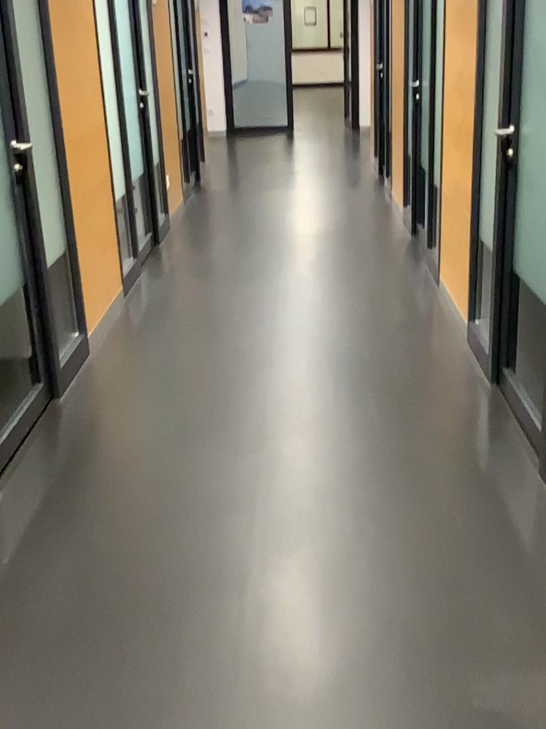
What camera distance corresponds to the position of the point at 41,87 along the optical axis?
4.34m

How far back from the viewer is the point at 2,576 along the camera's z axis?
9.39 feet

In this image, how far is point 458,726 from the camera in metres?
2.13

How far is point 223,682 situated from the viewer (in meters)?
2.33

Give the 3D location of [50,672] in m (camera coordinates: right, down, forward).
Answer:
(-0.53, 0.73, 2.40)

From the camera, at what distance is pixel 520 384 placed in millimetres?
3614

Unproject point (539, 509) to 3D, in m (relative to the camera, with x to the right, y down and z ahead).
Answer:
(0.82, 0.45, 3.10)

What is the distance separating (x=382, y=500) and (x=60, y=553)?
1002 mm

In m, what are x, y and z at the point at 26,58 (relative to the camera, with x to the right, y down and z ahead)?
(-0.99, -1.23, 4.25)

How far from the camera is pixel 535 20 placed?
10.4 feet

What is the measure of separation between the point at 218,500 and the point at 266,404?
0.87 meters

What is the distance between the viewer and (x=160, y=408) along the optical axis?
13.4 ft

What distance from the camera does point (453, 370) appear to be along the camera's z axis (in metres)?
4.41

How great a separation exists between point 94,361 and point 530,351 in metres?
2.11

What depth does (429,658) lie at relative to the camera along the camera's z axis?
237 cm
